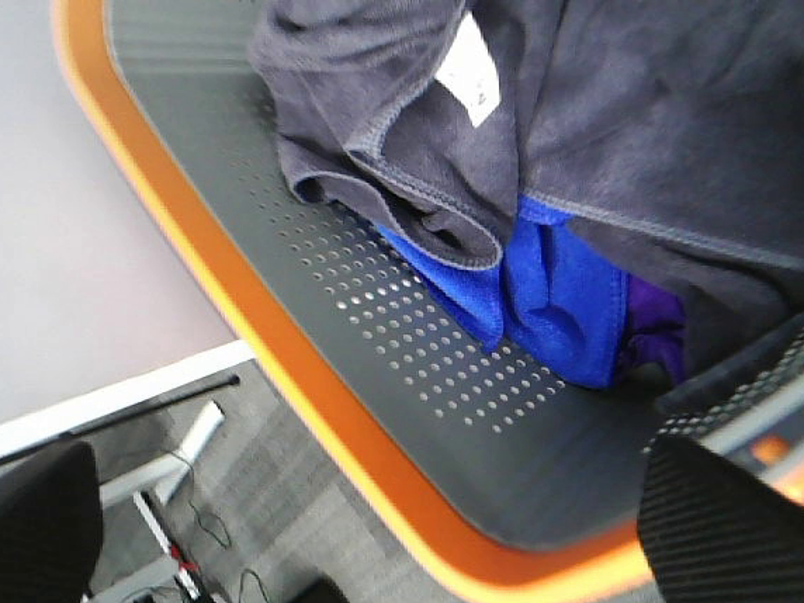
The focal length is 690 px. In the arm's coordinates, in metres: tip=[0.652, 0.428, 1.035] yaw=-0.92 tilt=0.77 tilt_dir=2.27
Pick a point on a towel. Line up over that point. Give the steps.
Towel: at (655, 128)
Spot straight below the gripper: (786, 225)
Gap right in the image: about -0.052 m
Gap up in the image: about 0.036 m
Image right, in the arm's axes = (cos(yaw), sin(yaw)) = (cos(-0.92), sin(-0.92)) = (0.606, -0.796)
Image up, in the arm's axes = (-sin(yaw), cos(yaw)) = (0.796, 0.606)
Move = gap right * image right + gap up * image up = -0.052 * (0.606, -0.796) + 0.036 * (0.796, 0.606) = (-0.003, 0.063) m
New position = tip + move = (0.652, 0.428) + (-0.003, 0.063) = (0.649, 0.491) m
Distance to move = sqrt((-0.003)^2 + 0.063^2) = 0.063 m
Lined up before moving (within 0.02 m)? 0.063 >= 0.02, so no
